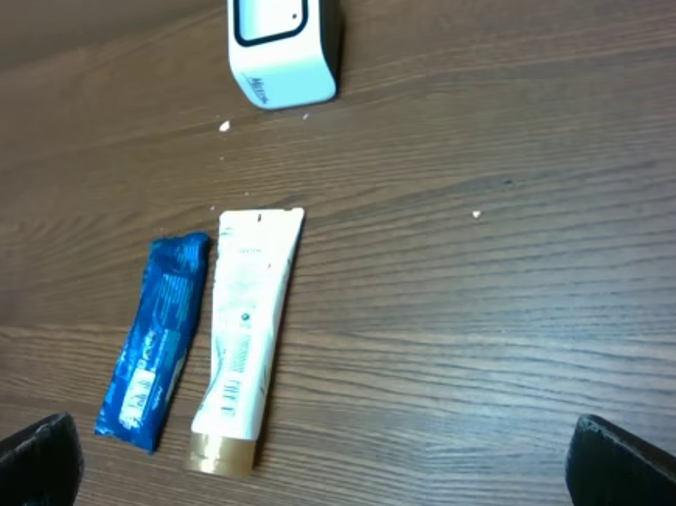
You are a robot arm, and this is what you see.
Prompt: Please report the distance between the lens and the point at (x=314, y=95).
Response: The distance from the camera to the point at (x=314, y=95) comes out to 18.0 inches.

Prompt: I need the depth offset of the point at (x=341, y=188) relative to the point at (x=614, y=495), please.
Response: Seen from the camera, the point at (x=341, y=188) lies further off than the point at (x=614, y=495) by about 13.6 inches.

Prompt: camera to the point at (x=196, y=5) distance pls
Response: In this image, the depth of the point at (x=196, y=5) is roughly 23.1 inches.

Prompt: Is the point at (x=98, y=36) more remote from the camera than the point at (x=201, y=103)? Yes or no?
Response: yes

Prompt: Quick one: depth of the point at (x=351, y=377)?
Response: Along the camera's viewing axis, the point at (x=351, y=377) is 14.5 inches out.

